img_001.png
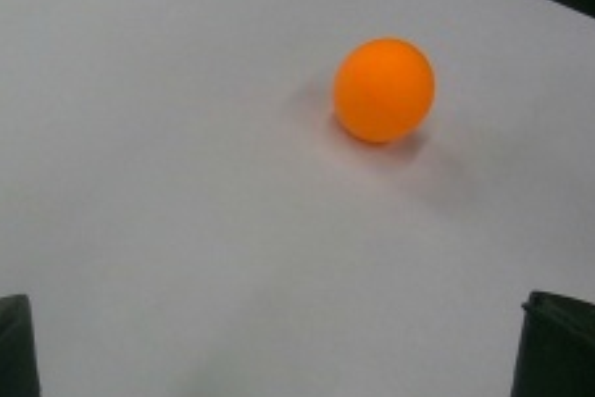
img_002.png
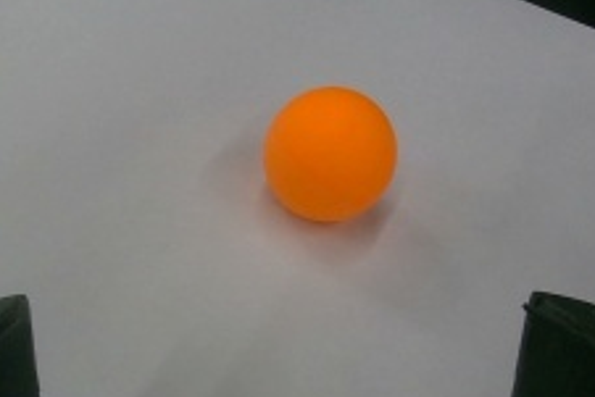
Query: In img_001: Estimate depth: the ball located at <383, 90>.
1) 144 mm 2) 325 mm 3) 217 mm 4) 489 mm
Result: 3
